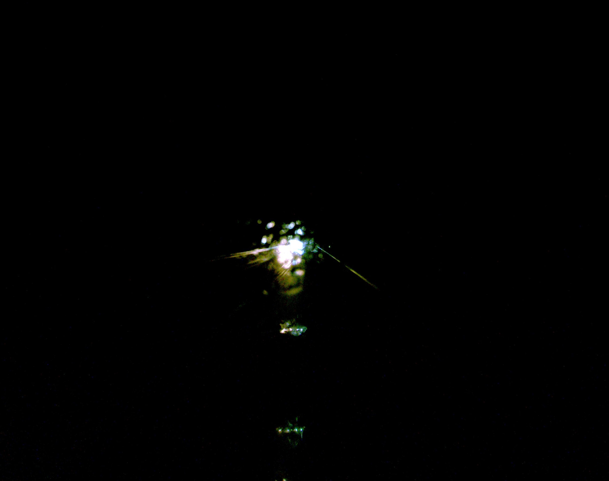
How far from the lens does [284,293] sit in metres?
6.79

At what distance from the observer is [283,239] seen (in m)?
35.7

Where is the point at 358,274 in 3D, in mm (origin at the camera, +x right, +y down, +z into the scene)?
(2223, 1562, 10240)

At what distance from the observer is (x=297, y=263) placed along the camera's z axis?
1578cm

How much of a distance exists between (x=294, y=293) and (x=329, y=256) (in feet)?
52.5

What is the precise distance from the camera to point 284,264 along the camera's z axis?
15.2 meters

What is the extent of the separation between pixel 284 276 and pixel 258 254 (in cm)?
1628

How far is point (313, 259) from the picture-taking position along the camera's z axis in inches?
754

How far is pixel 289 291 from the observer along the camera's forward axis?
700 centimetres

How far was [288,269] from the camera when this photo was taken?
1256cm

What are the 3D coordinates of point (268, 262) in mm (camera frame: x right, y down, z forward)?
(-2882, 1657, 16207)

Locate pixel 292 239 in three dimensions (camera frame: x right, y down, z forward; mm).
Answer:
(-2499, -2, 35934)

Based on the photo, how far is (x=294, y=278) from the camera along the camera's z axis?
929cm

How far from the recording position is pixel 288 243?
118 ft
